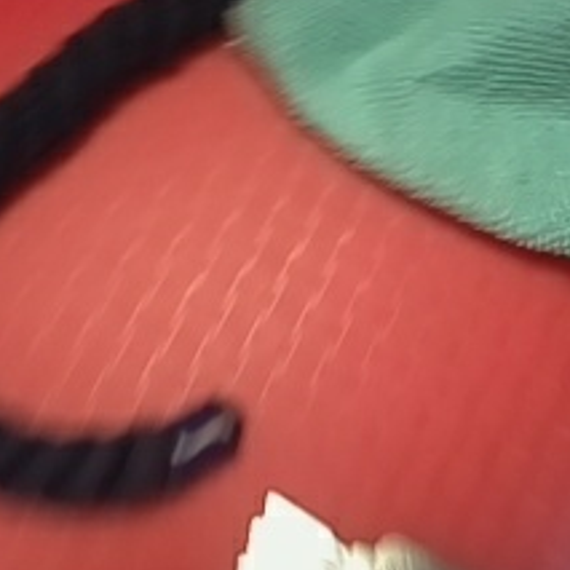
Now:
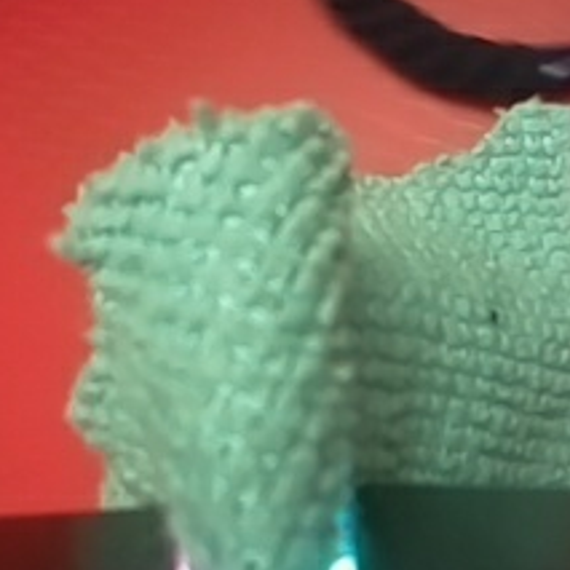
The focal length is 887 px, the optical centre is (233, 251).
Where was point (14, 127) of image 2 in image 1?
out of view
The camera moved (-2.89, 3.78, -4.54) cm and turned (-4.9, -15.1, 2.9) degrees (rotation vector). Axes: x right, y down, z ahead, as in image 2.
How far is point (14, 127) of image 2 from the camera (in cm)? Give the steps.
Match in image 1: out of view, so can't triangulate
Depth ≈ 27.6 cm
